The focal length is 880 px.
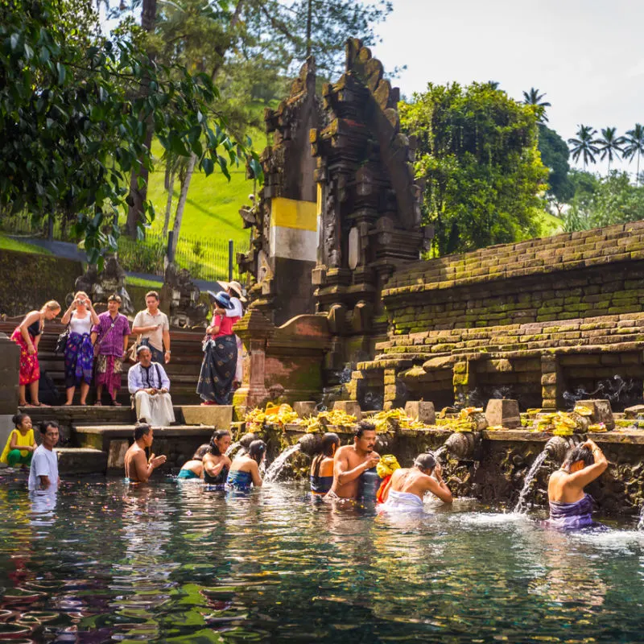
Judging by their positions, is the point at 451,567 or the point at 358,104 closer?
the point at 451,567

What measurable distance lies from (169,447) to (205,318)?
12.1 metres

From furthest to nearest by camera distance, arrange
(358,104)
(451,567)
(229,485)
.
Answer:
(358,104) → (229,485) → (451,567)

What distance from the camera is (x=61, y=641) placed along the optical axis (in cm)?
432

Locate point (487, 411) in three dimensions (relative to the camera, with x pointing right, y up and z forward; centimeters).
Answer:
(209, -114, 1111)

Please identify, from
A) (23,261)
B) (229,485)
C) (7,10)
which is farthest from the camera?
(23,261)

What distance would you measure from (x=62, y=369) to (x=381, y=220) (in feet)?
23.7

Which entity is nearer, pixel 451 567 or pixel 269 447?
pixel 451 567

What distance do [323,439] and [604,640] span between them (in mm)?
7002

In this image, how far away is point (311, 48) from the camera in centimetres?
3941

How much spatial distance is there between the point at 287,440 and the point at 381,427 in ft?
8.69

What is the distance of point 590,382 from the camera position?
43.0 feet

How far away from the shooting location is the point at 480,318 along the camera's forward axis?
1556 centimetres

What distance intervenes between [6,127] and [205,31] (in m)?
29.9

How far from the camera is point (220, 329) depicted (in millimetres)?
15773

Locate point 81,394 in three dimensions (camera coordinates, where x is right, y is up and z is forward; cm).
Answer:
(-408, -124, 1491)

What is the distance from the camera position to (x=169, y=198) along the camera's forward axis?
47.2 meters

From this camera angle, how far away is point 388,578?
595cm

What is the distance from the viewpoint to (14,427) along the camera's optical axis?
13109 millimetres

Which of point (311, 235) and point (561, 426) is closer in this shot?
point (561, 426)

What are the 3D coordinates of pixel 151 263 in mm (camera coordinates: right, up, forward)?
(-7347, 2519, 37875)

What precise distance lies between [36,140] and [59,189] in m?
0.36

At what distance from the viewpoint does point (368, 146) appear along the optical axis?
20.0 m
